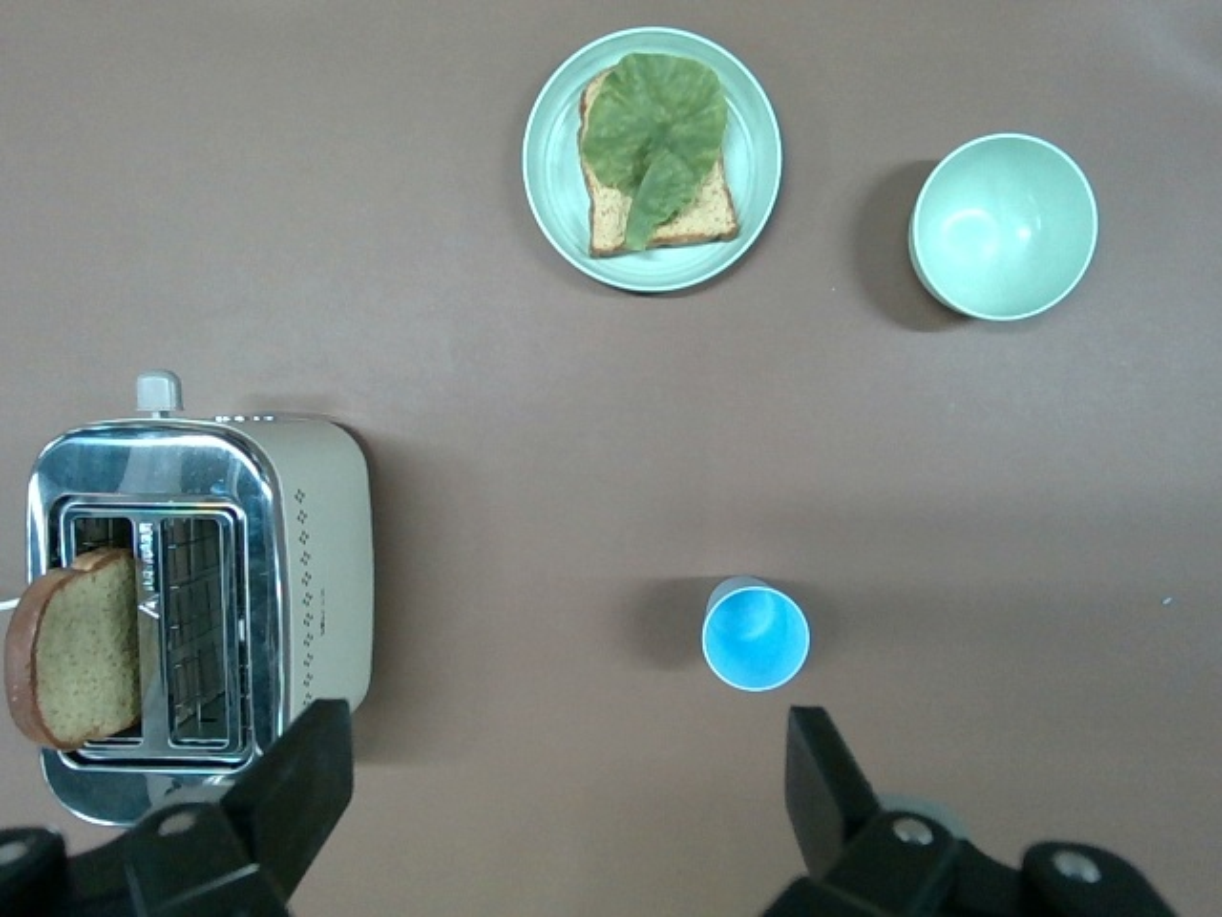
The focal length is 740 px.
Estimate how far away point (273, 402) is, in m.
0.608
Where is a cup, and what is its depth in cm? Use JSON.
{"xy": [757, 631], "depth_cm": 61.0}
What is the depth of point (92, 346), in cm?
60.5
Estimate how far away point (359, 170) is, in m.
0.594
